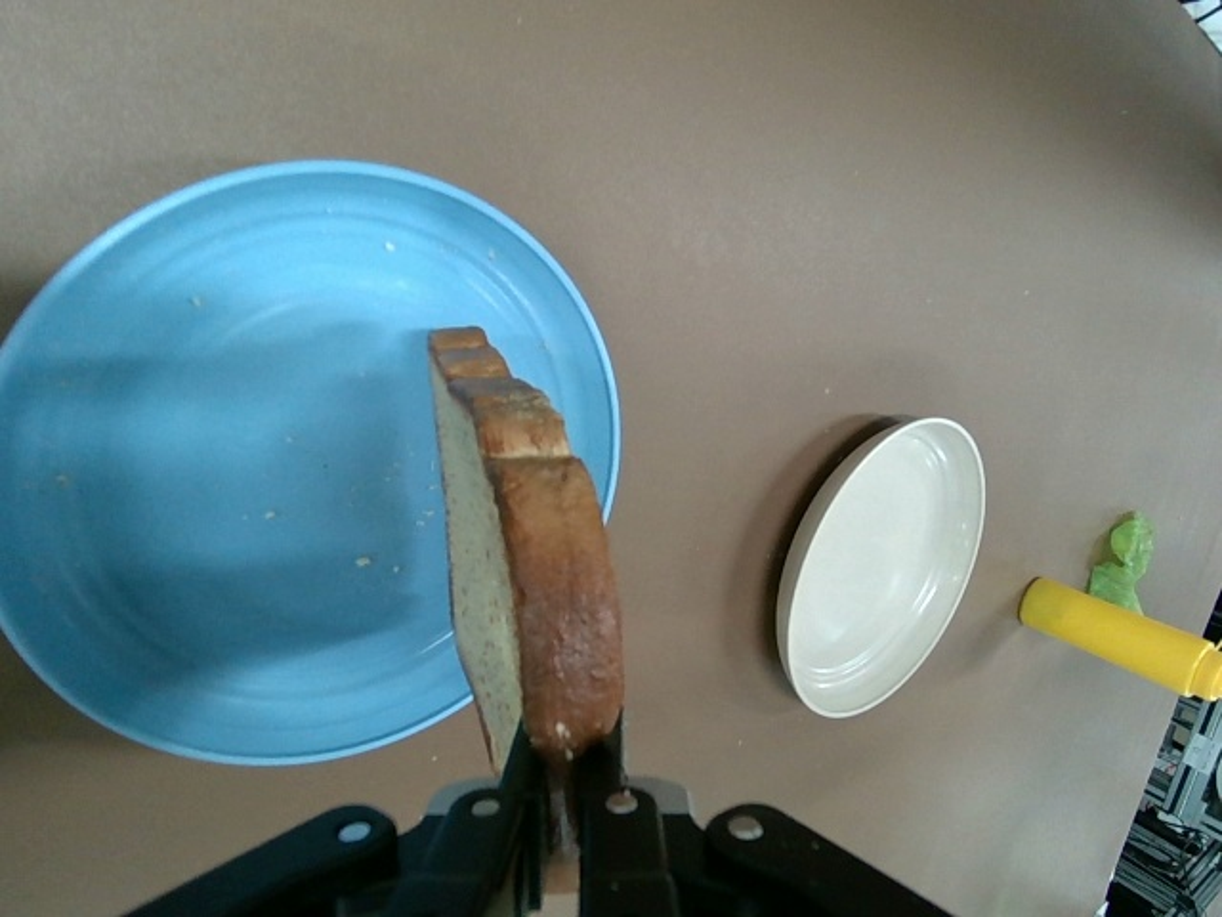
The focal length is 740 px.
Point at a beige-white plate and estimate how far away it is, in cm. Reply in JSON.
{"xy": [884, 566], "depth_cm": 49.5}
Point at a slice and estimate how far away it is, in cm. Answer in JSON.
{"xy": [520, 574], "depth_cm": 12.5}
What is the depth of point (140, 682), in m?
0.22
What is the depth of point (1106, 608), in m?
0.63
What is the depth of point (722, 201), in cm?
32.9
